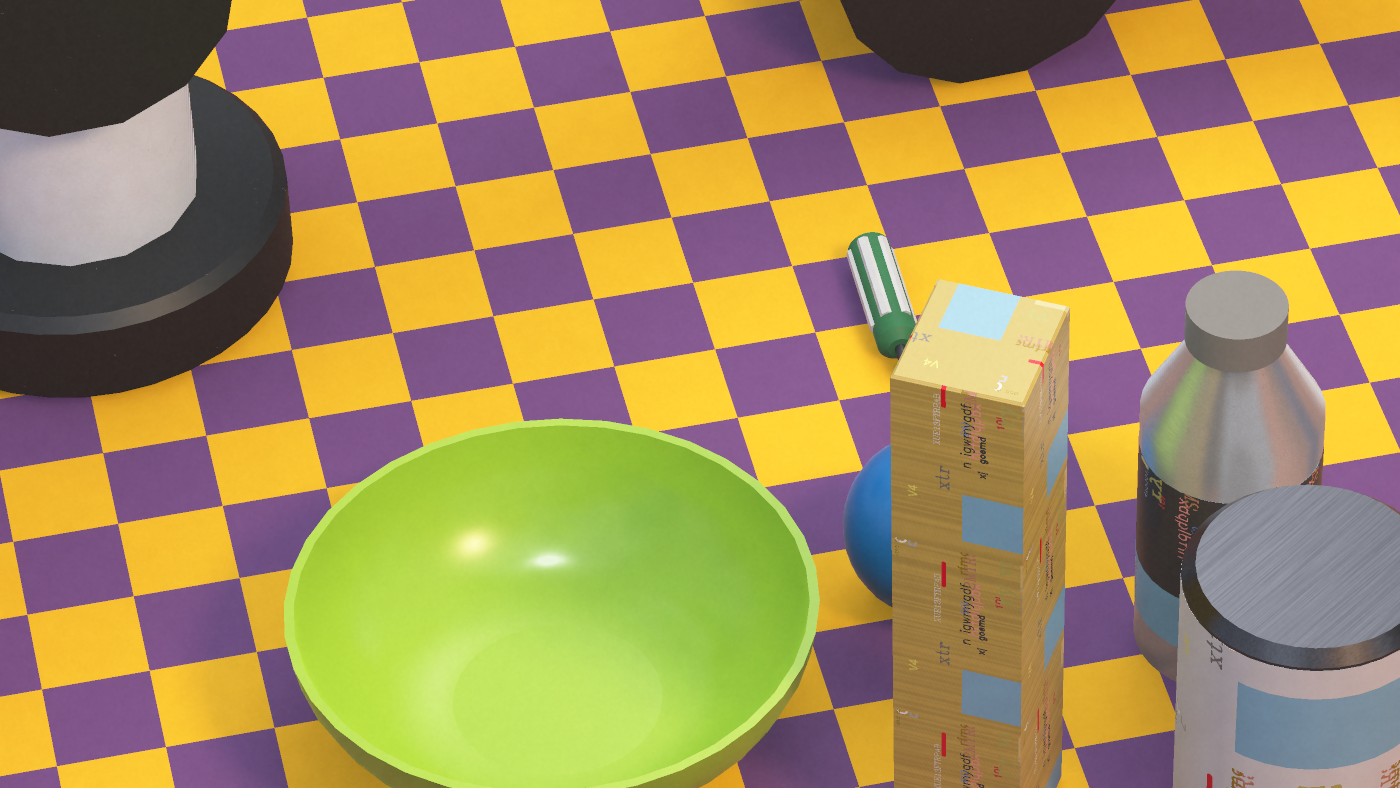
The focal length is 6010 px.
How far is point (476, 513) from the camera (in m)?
1.853
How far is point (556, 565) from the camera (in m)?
1.854
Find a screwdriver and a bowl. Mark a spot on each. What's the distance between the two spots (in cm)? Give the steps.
Screwdriver: pixel (882, 292), depth ~ 193.4 cm
Bowl: pixel (552, 611), depth ~ 184.7 cm
Gap in the image plane ~ 14.4 cm
Depth gap = 193.4 - 184.7 = 8.7 cm
Total distance = sqrt(gap in the image plane**2 + depth gap**2) = sqrt(14.4**2 + 8.7**2) = 16.8 cm
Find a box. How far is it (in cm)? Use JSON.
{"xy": [979, 541], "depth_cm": 167.8}
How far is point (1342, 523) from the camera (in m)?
1.714
